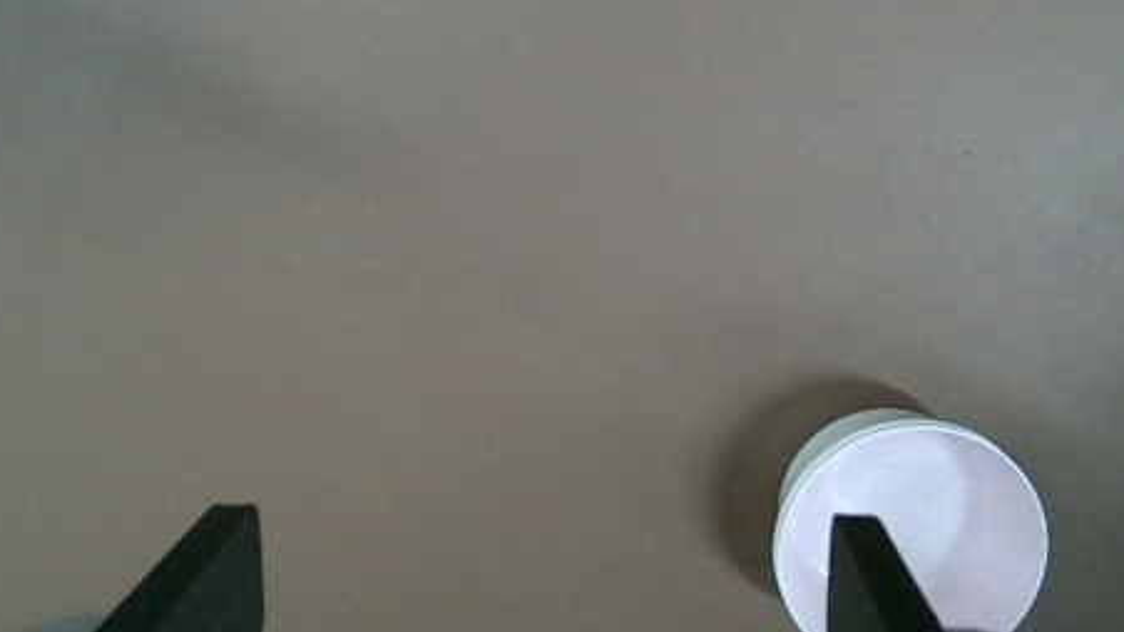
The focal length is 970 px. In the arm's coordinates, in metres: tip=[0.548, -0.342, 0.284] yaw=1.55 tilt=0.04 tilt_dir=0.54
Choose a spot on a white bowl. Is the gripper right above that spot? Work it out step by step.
White bowl: at (819, 461)
Where the gripper would land: (572, 267)
Gap right in the picture ≈ 0.104 m
Gap up in the picture ≈ -0.078 m
Picture right, in the arm's axes = (cos(yaw), sin(yaw)) = (cos(1.55), sin(1.55)) = (0.021, 1.000)
Picture up, in the arm's axes = (-sin(yaw), cos(yaw)) = (-1.000, 0.021)
Move = gap right × picture right + gap up × picture up = 0.104 × (0.021, 1.000) + (-0.078) × (-1.000, 0.021) = (0.080, 0.102) m
New position = tip + move = (0.548, -0.342) + (0.080, 0.102) = (0.628, -0.240) m
Length of the move = √(0.080² + 0.102²) = 0.130 m
Lined up (within 0.02 m)? 0.130 ≥ 0.02, so no
